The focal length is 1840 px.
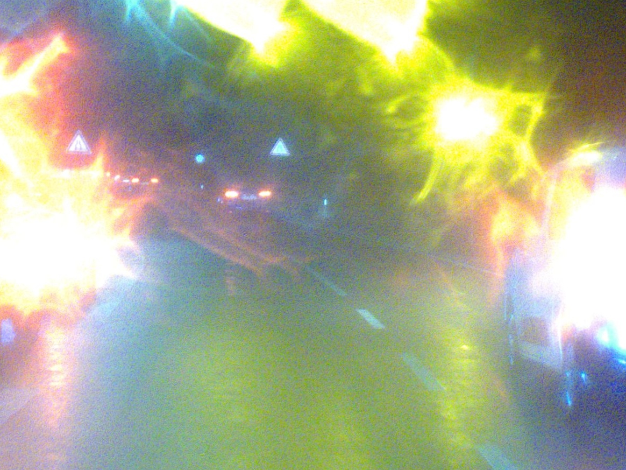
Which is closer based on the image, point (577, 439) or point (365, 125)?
point (577, 439)

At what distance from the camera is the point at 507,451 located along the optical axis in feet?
35.2

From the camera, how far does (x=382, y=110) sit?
77243 mm

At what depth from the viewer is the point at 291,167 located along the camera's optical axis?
3048 inches

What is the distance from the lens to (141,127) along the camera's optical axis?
192ft

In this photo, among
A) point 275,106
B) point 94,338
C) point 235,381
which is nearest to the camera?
point 235,381

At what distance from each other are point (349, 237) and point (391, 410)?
6462 cm

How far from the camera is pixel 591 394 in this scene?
10983 millimetres

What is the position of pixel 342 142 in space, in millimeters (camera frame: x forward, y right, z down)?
(77389, 1235, -3860)

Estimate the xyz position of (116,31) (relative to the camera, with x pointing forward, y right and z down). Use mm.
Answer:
(58150, -6171, -6369)

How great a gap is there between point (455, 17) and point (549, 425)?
4142cm

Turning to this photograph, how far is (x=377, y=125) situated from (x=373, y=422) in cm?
6528

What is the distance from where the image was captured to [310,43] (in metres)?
77.0

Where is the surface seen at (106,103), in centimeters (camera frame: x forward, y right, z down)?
(5845, -653, -415)

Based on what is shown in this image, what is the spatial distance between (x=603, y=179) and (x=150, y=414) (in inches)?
150

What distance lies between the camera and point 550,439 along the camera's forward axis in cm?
1110

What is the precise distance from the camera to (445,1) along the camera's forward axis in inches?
2039

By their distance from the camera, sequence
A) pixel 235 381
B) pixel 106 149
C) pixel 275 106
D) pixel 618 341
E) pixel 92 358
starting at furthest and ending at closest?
pixel 275 106 → pixel 106 149 → pixel 92 358 → pixel 235 381 → pixel 618 341

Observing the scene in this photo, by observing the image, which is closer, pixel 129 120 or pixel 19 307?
pixel 19 307

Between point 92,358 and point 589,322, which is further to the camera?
point 92,358

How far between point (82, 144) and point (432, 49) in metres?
13.5

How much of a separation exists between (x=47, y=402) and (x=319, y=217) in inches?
2534

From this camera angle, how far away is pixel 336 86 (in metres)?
77.3
